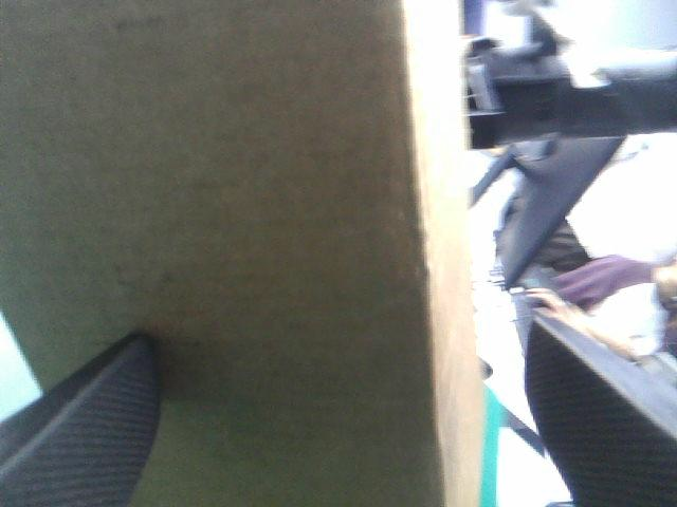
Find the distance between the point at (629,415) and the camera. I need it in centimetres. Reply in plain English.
The point at (629,415) lies at roughly 8.2cm from the camera.

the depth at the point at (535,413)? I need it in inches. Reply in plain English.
The z-distance from the camera to the point at (535,413) is 4.5in.

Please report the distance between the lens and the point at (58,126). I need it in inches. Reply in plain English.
The distance between the lens and the point at (58,126) is 4.0in.

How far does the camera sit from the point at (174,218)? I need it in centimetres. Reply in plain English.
The depth of the point at (174,218) is 10.5cm.

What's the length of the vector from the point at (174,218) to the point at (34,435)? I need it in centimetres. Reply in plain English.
Between the point at (174,218) and the point at (34,435), the distance is 4.4cm.

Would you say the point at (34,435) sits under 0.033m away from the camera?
nope

